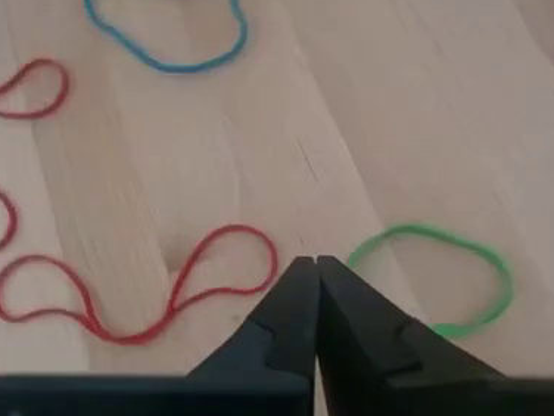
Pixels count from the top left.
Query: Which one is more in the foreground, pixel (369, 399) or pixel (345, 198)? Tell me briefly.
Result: pixel (369, 399)
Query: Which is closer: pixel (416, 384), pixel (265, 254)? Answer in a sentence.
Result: Pretty sure it's pixel (416, 384).
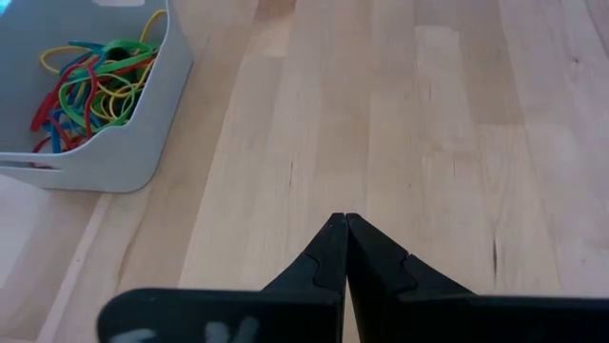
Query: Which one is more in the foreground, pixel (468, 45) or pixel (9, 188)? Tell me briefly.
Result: pixel (9, 188)
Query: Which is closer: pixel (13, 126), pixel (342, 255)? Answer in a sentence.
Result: Pretty sure it's pixel (342, 255).
